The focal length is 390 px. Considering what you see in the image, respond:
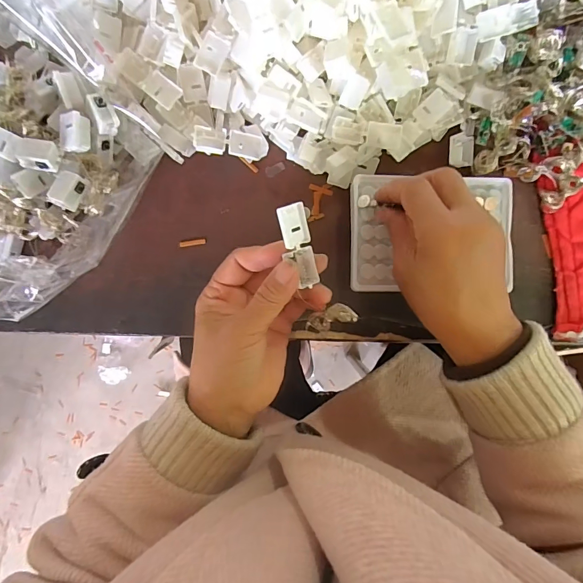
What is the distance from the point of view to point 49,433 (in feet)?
3.361

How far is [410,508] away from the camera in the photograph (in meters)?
0.200

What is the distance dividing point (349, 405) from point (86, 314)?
261 millimetres

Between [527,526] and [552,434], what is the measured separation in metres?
0.072

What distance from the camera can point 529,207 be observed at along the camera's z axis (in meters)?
0.347

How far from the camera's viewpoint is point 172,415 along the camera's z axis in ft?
0.880

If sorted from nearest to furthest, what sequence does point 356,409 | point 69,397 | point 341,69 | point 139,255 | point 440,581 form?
1. point 440,581
2. point 341,69
3. point 139,255
4. point 356,409
5. point 69,397

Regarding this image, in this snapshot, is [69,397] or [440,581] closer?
[440,581]

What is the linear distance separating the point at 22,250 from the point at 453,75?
39.2cm

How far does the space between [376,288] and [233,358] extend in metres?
0.132

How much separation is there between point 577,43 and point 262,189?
11.11 inches

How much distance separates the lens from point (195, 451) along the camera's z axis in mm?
260

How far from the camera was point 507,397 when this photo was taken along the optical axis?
0.249 metres

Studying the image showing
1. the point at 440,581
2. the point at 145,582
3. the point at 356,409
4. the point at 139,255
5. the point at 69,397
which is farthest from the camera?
the point at 69,397

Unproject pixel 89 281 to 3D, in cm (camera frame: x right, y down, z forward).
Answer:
(-17.2, -0.9, 33.5)

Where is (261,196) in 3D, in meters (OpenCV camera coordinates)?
(-0.027, -0.084, 0.345)

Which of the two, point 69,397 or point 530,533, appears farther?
point 69,397

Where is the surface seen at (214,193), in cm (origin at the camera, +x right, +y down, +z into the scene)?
(-6.8, -8.7, 34.6)

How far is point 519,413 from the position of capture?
0.816 feet

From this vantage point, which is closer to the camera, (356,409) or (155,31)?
(155,31)

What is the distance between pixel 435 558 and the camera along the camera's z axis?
17.6 centimetres

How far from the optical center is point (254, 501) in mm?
250

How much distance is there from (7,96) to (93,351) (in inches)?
33.86
